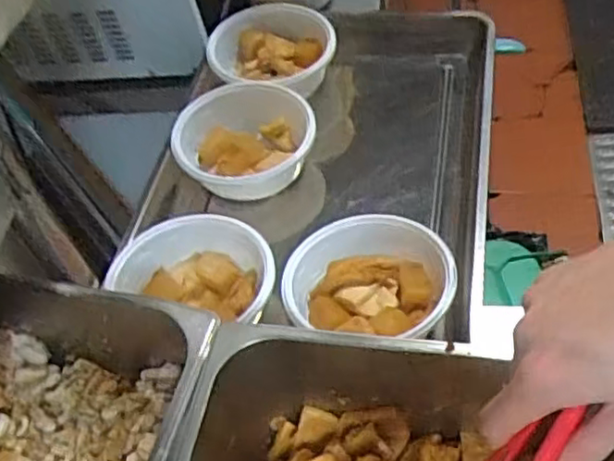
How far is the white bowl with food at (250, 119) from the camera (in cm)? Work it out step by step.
Opposite edges: (170, 140), (315, 140)
Actual size ≈ 17.4 cm
Size in the image = 315 − 170 = 145 px
Focal length ≈ 670 px
Distance from the camera = focal length × actual size / size in the image = 670 × 17.4 / 145 = 80.4 cm
